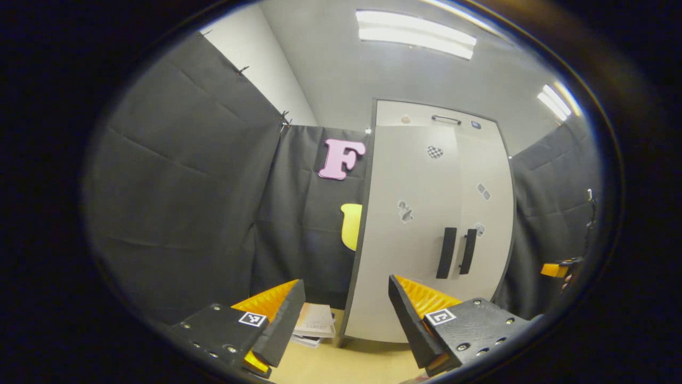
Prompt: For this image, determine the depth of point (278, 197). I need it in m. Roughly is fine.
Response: About 1.03 m.

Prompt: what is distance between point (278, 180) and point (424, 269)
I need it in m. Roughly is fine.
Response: About 1.00 m.

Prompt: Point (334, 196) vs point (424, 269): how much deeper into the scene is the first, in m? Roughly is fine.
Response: About 0.68 m.

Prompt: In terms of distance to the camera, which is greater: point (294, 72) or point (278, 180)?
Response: Point (294, 72).

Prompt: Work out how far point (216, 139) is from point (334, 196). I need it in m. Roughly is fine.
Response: About 0.80 m.

